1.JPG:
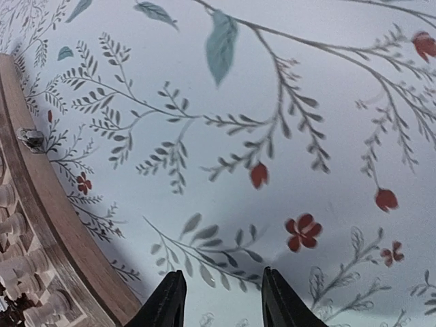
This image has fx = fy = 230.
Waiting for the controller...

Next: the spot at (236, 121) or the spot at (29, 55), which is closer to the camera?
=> the spot at (236, 121)
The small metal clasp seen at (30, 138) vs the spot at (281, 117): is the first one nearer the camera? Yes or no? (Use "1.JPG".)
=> no
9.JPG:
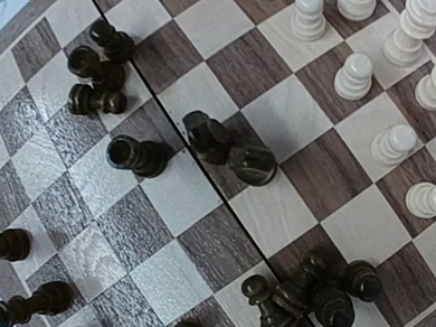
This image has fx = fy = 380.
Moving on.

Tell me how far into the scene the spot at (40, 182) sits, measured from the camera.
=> 7.5 inches
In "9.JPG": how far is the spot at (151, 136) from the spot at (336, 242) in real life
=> 3.8 inches
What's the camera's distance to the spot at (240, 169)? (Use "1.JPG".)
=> 3.9 inches
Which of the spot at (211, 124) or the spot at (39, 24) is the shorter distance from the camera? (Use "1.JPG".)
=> the spot at (211, 124)
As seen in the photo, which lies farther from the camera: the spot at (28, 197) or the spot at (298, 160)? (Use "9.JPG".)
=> the spot at (28, 197)
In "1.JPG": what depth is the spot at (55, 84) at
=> 5.4 inches
